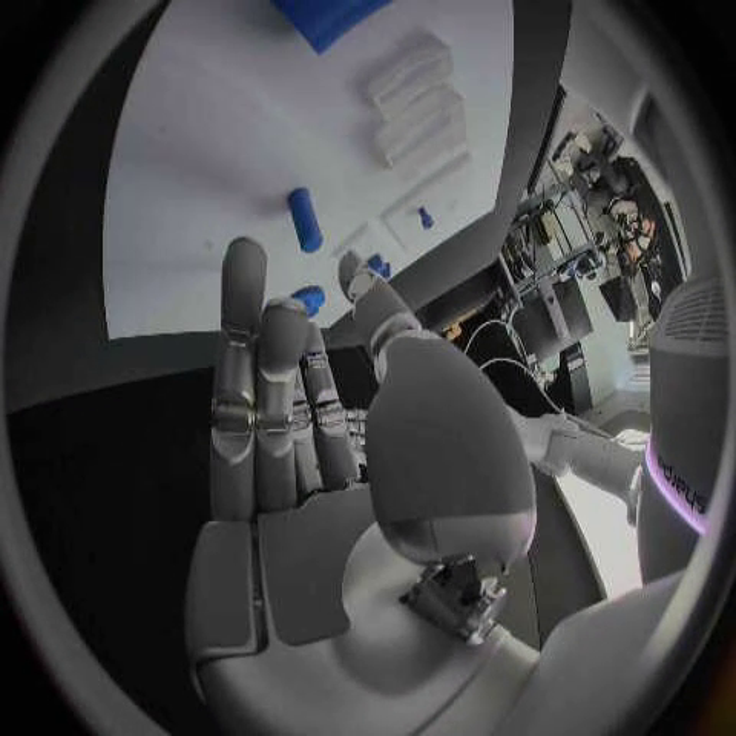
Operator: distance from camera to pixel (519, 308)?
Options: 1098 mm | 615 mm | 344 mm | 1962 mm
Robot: 1098 mm
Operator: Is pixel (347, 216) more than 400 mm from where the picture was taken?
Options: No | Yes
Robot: No
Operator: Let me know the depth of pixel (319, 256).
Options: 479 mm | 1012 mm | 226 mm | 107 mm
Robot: 226 mm
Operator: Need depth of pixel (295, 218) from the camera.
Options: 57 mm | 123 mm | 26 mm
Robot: 123 mm
